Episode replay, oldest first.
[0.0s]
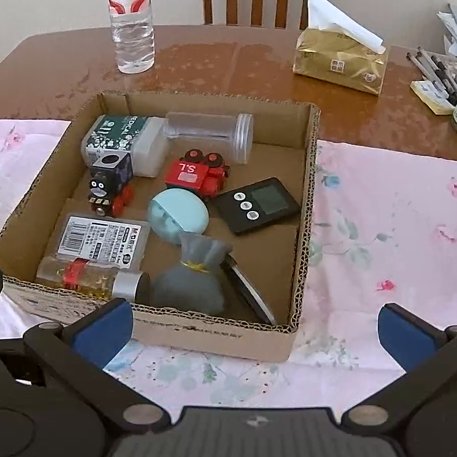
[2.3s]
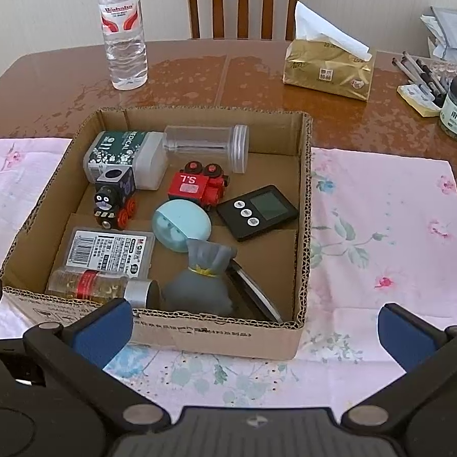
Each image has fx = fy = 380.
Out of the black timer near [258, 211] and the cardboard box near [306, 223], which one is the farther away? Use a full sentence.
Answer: Of the black timer near [258, 211] and the cardboard box near [306, 223], the more distant from the viewpoint is the black timer.
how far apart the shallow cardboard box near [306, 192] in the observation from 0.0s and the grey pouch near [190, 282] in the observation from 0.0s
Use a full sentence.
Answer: The straight-line distance between the shallow cardboard box near [306, 192] in the observation from 0.0s and the grey pouch near [190, 282] in the observation from 0.0s is 0.118 m.
